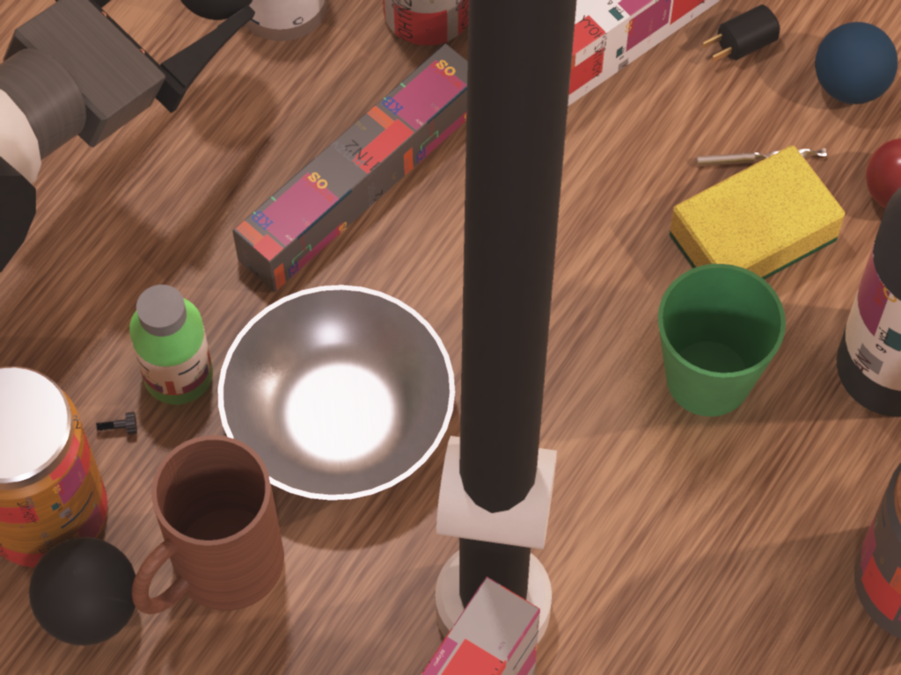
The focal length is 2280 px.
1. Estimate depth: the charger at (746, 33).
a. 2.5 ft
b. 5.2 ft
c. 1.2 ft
b.
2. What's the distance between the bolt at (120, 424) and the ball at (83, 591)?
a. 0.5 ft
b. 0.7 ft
a.
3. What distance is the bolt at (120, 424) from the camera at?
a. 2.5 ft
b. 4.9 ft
b.
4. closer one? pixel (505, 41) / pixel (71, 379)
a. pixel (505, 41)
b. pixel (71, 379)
a.
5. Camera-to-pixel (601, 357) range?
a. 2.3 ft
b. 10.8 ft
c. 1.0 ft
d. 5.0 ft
d.
